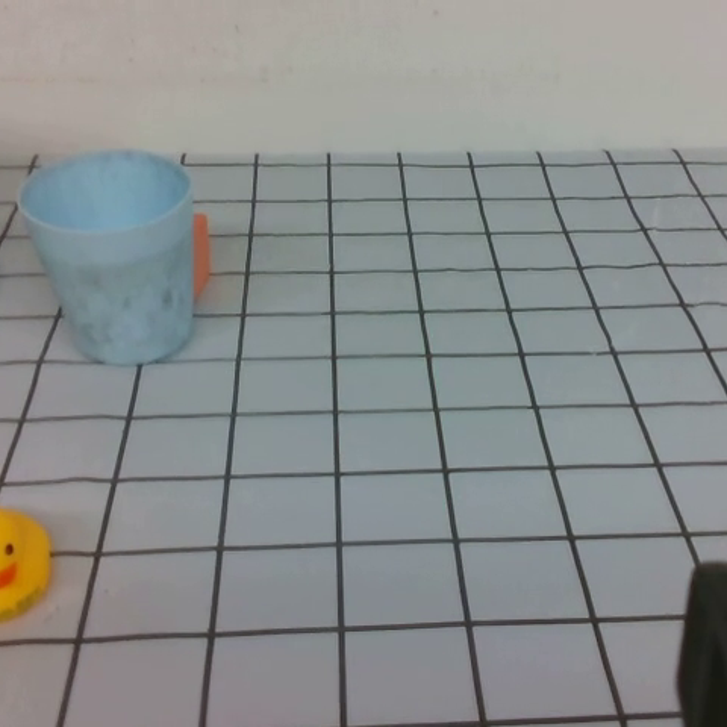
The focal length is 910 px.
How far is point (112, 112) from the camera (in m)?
0.571
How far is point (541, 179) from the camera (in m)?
0.584
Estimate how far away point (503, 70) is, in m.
0.571
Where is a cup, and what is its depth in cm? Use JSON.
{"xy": [106, 212], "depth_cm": 45.3}
